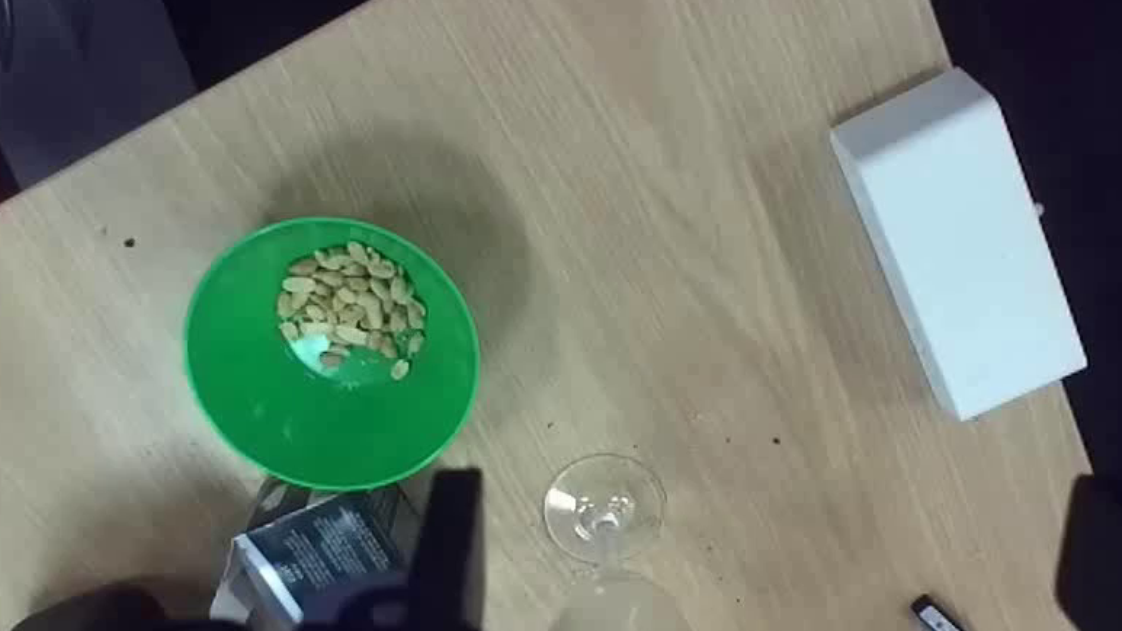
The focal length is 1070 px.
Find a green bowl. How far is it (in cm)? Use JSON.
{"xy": [307, 425], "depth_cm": 60.5}
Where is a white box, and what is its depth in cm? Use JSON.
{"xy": [958, 244], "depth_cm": 55.5}
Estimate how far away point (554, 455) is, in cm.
66.1
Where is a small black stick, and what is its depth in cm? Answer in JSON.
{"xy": [939, 623], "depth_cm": 69.3}
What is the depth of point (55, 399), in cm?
63.1
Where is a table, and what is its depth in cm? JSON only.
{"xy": [643, 186], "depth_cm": 60.3}
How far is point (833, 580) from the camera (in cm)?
69.9
